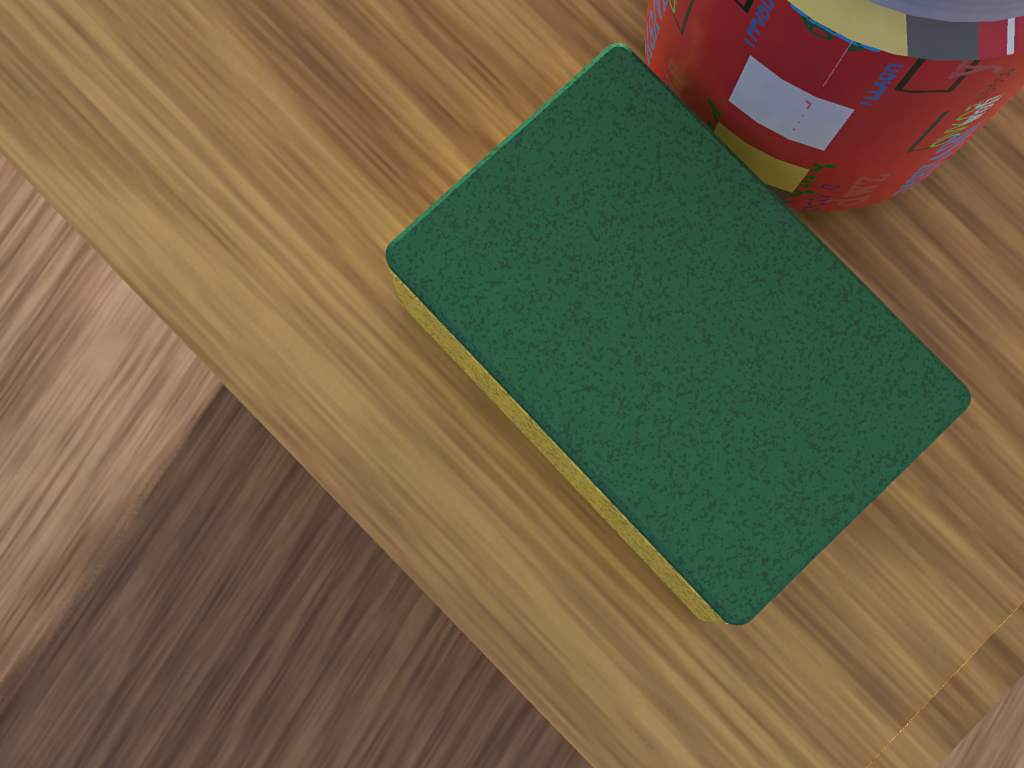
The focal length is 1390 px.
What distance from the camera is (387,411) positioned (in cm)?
27.6

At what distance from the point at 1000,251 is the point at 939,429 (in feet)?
0.204

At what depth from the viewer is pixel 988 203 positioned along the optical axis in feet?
0.932

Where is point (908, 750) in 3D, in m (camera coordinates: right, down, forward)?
(0.076, 0.071, 0.267)

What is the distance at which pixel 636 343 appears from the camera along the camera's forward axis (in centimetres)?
24.0

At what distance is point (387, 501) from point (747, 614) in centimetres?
7.7

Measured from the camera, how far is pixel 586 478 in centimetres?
24.4

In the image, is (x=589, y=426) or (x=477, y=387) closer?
(x=589, y=426)

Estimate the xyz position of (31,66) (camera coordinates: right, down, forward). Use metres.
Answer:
(-0.099, -0.066, 0.286)

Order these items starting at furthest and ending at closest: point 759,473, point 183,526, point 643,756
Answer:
point 183,526
point 643,756
point 759,473

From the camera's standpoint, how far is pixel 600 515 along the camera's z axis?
0.898ft

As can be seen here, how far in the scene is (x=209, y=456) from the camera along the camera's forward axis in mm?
834

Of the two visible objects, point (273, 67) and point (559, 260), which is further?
point (273, 67)

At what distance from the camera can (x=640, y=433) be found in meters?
0.237

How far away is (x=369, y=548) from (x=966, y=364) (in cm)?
58.5

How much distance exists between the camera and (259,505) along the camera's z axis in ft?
2.723

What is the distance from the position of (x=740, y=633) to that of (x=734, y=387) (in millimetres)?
58

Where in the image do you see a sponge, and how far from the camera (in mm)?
(672, 337), 240 mm
